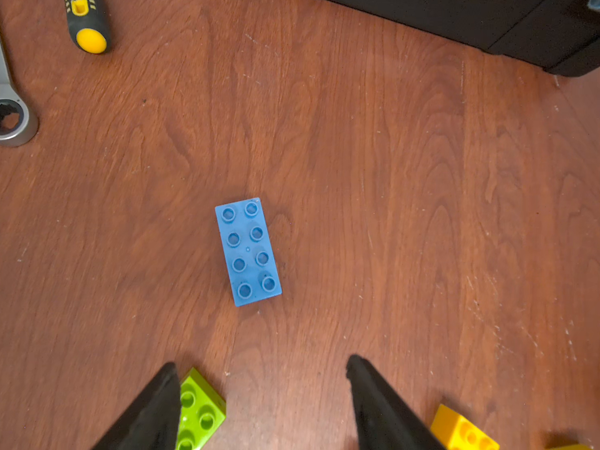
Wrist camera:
[request] From the wrist camera view, how far is the long blue brick at (248, 252) from the fingertips?
A) 8.8cm B) 12.5cm
[reply] A
